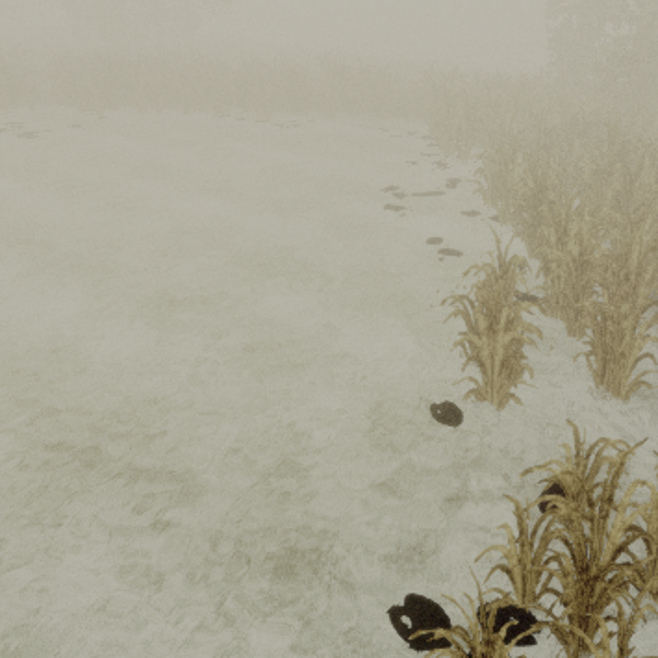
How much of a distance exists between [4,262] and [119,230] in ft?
7.37

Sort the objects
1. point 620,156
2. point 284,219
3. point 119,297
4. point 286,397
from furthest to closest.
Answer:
point 284,219 → point 620,156 → point 119,297 → point 286,397

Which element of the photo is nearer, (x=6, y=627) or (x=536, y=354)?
(x=6, y=627)

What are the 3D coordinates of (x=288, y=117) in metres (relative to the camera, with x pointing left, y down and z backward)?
(1.37, -8.01, -23.41)

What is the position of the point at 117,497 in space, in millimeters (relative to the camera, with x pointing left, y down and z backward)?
(2137, 1765, -6465)

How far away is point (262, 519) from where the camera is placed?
19.8 ft

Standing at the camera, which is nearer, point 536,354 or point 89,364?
point 536,354

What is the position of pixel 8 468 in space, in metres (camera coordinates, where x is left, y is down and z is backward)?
(3.42, 1.53, -6.97)

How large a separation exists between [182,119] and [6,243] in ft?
38.9

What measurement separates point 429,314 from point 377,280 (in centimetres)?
157

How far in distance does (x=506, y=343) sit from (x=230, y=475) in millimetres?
3338

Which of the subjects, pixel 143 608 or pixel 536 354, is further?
pixel 536 354

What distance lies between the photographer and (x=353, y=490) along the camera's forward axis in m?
6.32

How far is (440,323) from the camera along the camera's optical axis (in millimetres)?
9361

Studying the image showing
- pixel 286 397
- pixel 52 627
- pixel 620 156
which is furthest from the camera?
pixel 620 156

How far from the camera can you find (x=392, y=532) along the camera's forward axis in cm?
570

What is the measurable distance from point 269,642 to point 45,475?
11.0 ft

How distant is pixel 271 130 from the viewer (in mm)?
21533

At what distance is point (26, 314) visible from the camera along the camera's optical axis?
10117mm

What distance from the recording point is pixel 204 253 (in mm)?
12204

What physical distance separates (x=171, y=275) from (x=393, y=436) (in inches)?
237

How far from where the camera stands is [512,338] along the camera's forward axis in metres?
6.44
